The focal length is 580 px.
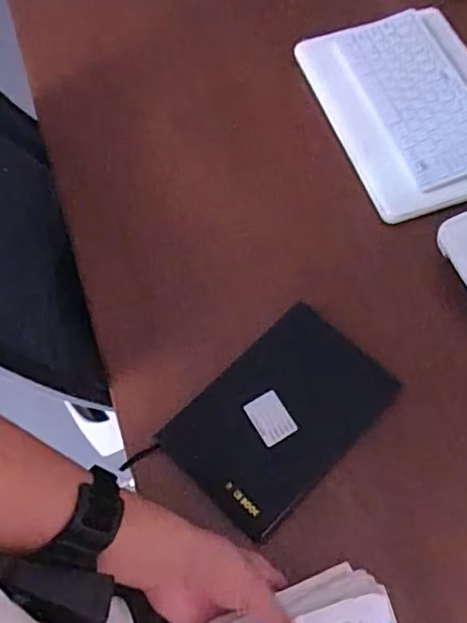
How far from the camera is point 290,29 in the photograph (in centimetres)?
94.7

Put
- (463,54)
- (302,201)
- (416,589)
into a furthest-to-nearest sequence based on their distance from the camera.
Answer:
(302,201) → (463,54) → (416,589)

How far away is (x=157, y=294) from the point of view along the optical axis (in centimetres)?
102.6

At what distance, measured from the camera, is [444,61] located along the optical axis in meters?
0.749

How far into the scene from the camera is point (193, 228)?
964mm

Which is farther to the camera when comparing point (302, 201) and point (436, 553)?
point (302, 201)

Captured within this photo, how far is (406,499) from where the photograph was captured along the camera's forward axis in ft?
1.878

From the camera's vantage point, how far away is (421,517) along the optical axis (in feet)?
1.848

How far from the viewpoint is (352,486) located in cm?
58.6

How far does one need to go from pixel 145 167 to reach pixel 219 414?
1.658 ft

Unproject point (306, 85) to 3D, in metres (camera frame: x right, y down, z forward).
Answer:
(0.110, -0.327, 0.847)

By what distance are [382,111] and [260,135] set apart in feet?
0.874

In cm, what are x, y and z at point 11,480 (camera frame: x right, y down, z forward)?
(-14.0, 10.9, 38.7)

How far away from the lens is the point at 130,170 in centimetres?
99.3

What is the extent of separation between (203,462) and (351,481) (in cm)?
17.0

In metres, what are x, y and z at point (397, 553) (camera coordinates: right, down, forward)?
(0.165, 0.243, 0.557)

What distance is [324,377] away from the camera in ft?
2.074

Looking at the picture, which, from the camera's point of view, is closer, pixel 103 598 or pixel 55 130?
pixel 103 598

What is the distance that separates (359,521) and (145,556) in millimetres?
244

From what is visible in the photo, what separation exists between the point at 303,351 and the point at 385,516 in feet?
0.636

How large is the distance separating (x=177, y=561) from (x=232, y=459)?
222mm

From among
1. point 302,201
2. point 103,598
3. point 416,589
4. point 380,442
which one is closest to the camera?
point 103,598
